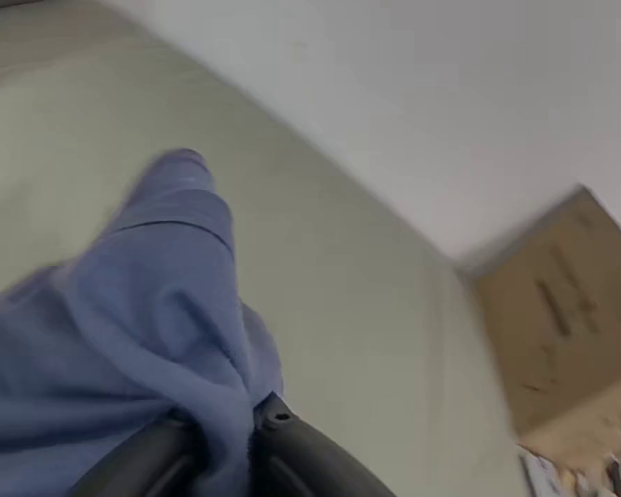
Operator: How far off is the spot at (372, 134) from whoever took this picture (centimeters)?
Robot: 103.0 centimeters
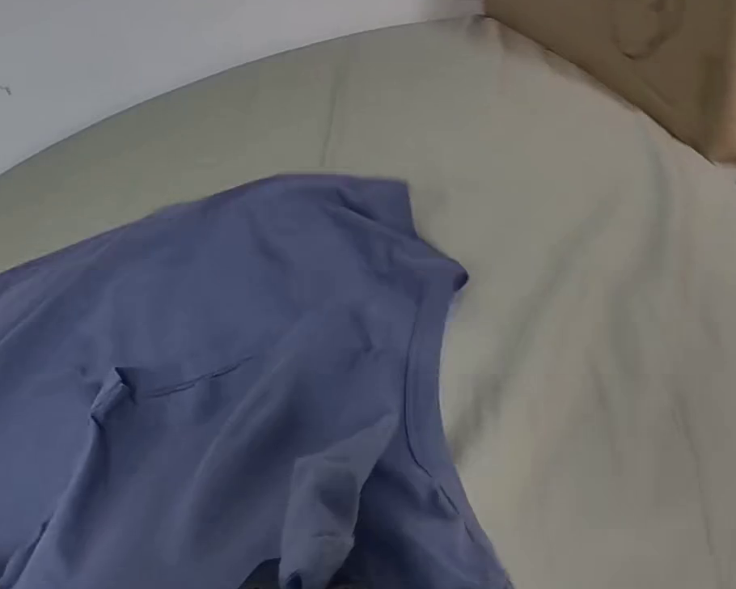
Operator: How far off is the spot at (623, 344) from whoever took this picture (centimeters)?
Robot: 23.8 centimeters
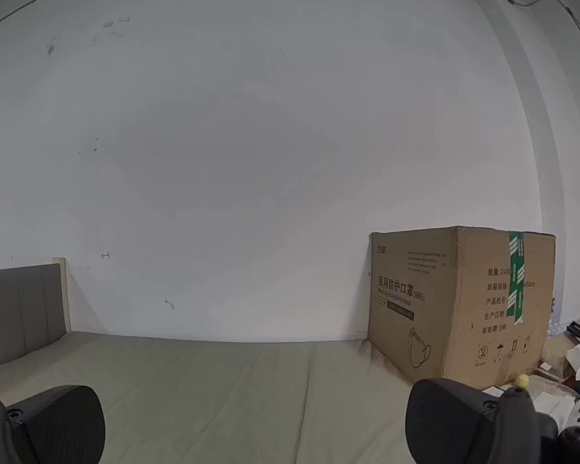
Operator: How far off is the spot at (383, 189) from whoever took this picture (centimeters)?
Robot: 125.6 centimeters
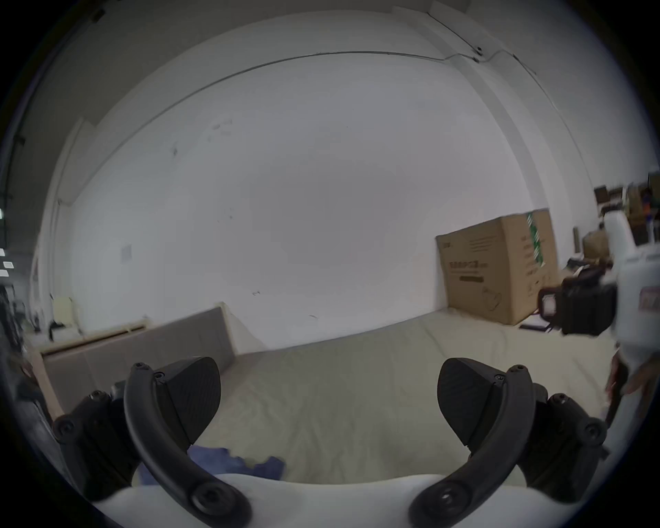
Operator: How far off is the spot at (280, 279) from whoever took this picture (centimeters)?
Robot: 121.2 centimeters
